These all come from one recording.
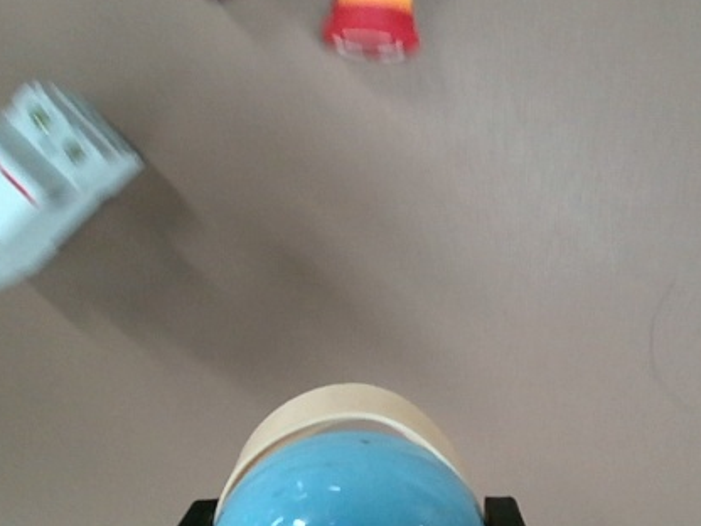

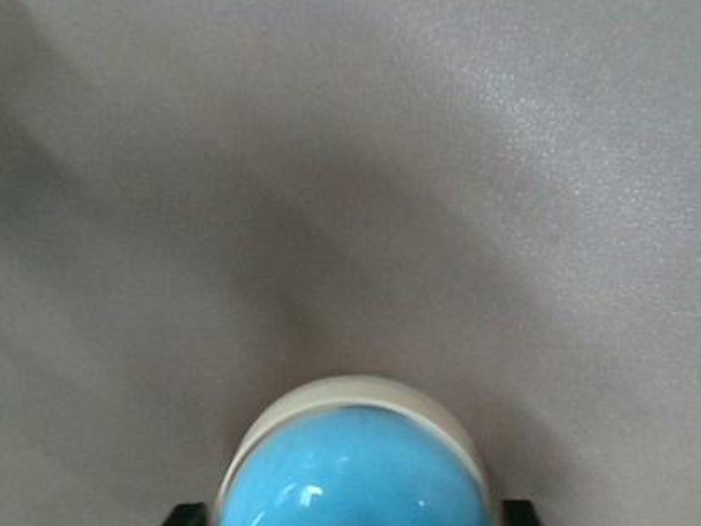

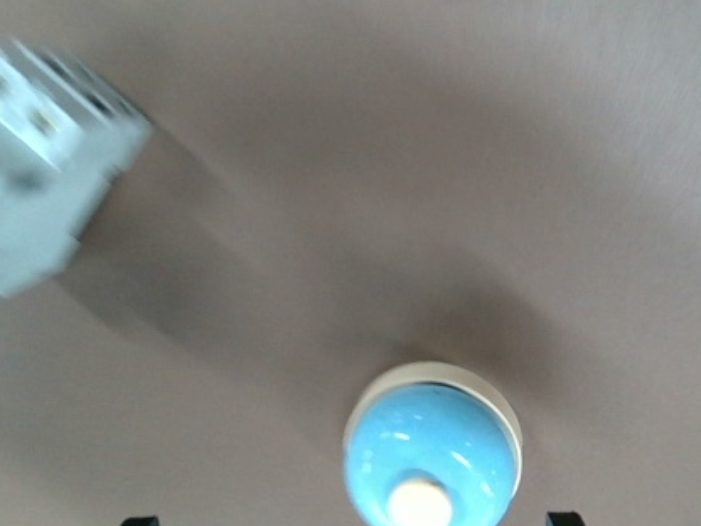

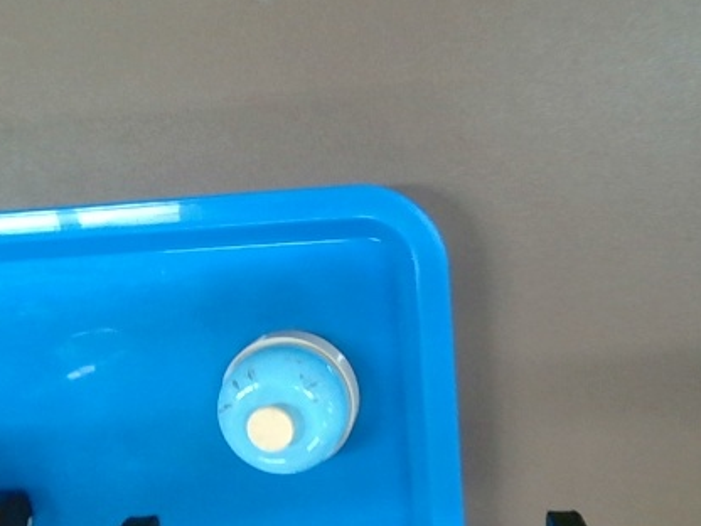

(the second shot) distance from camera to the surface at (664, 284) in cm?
14.2 centimeters
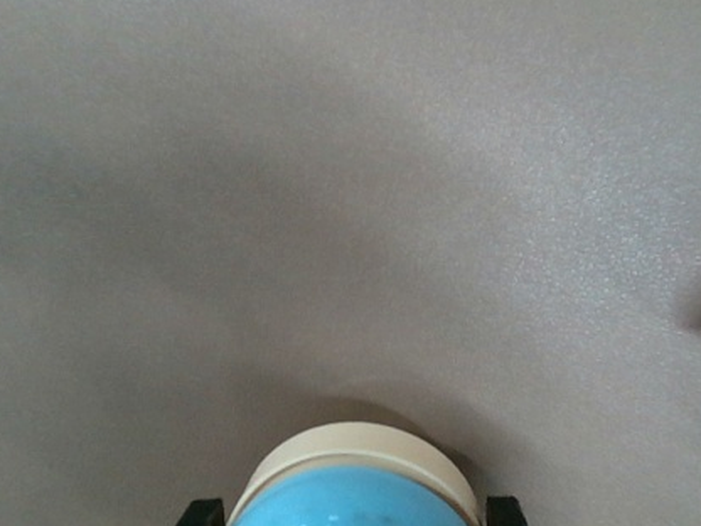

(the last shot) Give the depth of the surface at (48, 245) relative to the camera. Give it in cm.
16.4 centimeters
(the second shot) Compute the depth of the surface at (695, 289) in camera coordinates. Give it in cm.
14.1 centimeters
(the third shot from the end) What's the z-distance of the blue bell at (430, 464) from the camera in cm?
20.1 centimeters
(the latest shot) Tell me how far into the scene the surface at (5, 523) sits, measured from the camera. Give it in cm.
17.2 centimeters
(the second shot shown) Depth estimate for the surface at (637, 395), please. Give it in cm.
14.7 centimeters
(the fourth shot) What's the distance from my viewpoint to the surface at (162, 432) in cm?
33.1 centimeters
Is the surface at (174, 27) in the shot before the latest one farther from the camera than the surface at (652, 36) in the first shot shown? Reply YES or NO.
YES
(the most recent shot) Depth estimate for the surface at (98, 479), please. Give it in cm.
16.9 centimeters
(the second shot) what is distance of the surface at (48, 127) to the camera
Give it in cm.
14.8 centimeters
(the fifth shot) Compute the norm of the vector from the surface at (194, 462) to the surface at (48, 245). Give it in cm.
6.5 centimeters
